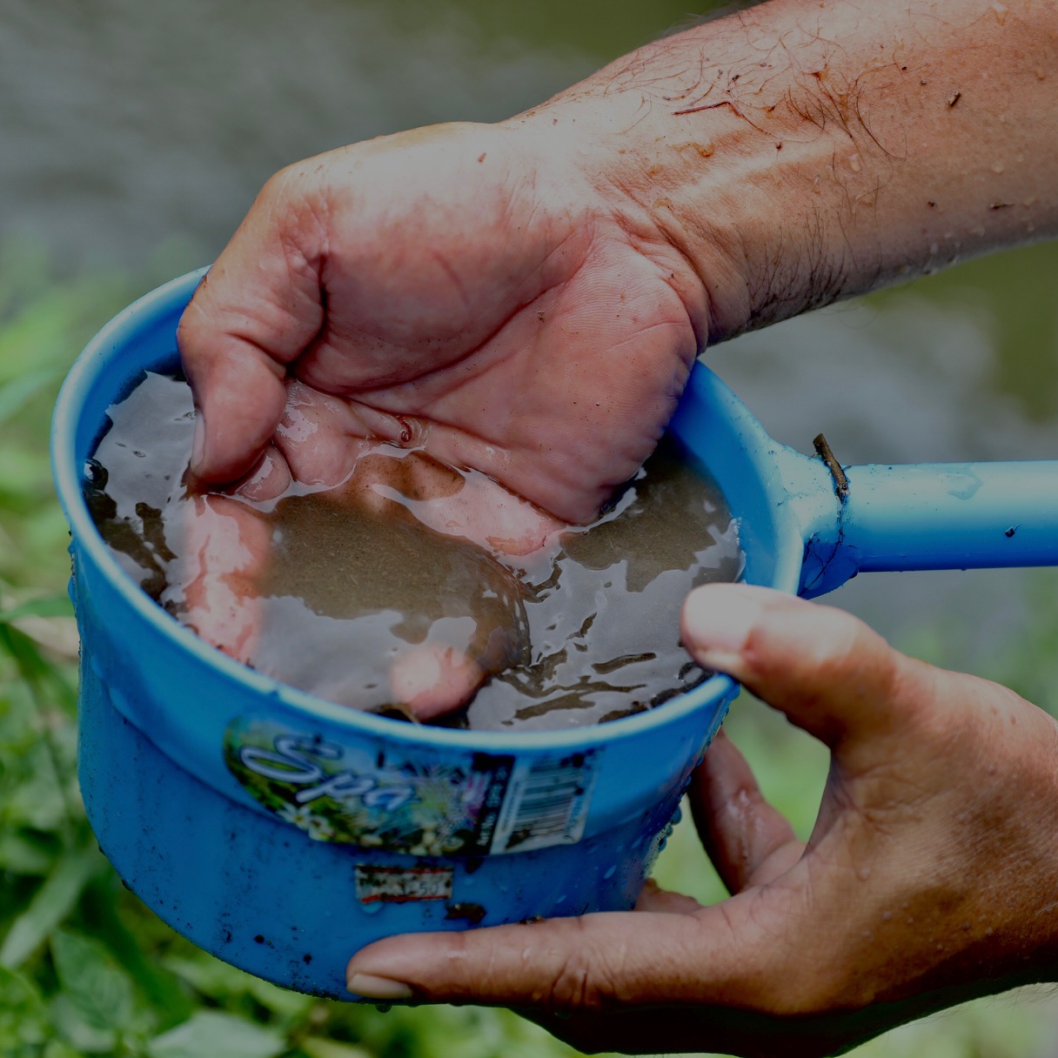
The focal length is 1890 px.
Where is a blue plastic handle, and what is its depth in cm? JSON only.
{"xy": [1052, 514], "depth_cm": 44.7}
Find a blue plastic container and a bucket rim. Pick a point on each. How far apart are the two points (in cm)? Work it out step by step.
Blue plastic container: pixel (518, 806), depth ≈ 38.1 cm
Bucket rim: pixel (322, 706), depth ≈ 36.4 cm
Gap across the image ≈ 4.3 cm
Depth gap = 38.1 - 36.4 = 1.7 cm
Distance = √(gap across the image² + depth gap²) = √(4.3² + 1.7²) = 4.6 cm
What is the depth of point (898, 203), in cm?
52.0
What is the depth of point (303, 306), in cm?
46.2
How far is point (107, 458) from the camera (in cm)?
44.2
